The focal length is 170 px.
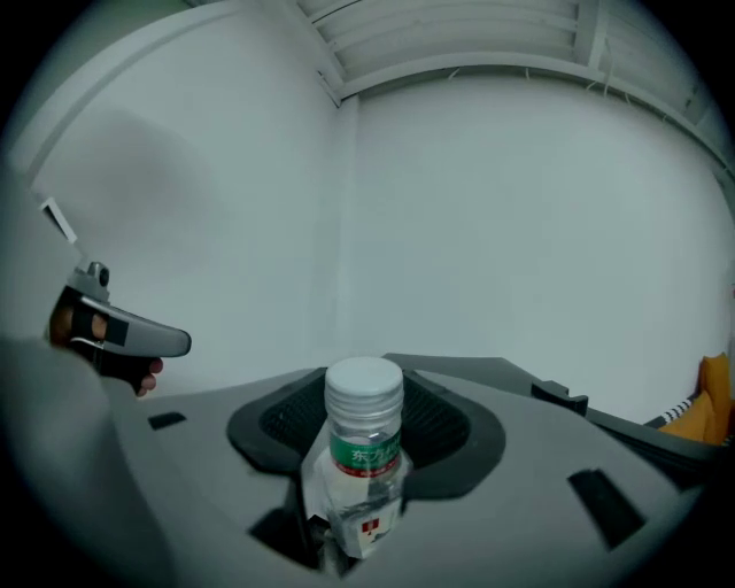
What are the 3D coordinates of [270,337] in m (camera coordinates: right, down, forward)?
(-0.328, 0.164, 0.536)

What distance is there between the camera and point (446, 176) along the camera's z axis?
0.600 m

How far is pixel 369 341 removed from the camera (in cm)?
63.2

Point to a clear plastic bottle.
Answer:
[365, 450]

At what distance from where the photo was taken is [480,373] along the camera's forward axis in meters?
0.317

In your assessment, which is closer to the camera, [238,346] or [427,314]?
[238,346]

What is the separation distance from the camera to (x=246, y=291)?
18.47 inches

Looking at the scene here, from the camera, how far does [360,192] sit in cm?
75.7

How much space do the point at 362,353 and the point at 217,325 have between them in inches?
19.15

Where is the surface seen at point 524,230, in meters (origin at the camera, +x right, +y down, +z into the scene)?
(0.540, -0.201, 0.458)

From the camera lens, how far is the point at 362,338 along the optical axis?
64.6 cm

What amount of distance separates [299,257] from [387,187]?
0.487 metres

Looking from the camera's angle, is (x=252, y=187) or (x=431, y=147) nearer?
(x=252, y=187)

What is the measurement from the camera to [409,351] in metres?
0.567

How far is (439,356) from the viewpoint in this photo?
1.702 feet

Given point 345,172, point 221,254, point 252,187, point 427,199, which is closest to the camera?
point 221,254

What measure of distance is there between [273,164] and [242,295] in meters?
0.501

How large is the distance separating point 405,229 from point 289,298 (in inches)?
20.20
